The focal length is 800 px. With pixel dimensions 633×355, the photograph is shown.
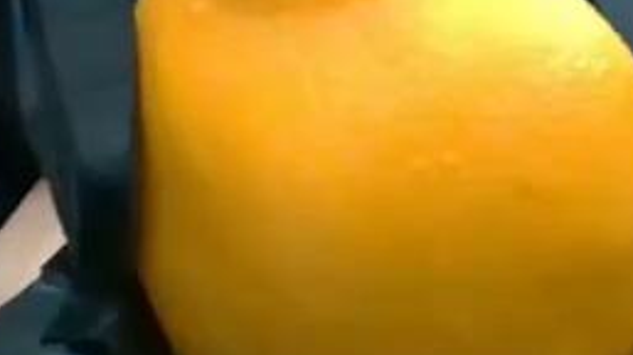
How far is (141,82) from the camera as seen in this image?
72 mm

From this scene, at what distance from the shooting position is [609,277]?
71 millimetres

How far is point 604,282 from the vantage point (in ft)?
0.233

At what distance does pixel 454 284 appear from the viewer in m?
0.067

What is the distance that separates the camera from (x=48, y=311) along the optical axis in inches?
2.76

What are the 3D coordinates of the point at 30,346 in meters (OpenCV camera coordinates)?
(-0.022, 0.013, 0.064)

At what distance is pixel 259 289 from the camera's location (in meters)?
0.067

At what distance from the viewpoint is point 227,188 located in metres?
0.067

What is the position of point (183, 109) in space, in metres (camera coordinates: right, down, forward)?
(-0.011, -0.006, 0.068)

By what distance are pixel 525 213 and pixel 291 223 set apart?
19 mm

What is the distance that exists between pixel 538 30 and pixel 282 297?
3.2 cm

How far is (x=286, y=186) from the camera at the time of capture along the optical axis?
0.212ft

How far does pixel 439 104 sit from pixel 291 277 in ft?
0.060

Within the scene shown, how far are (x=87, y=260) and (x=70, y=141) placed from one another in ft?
0.037

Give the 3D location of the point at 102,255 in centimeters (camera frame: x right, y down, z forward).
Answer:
(-1.9, 0.7, 7.3)

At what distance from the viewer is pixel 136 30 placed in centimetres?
7.4
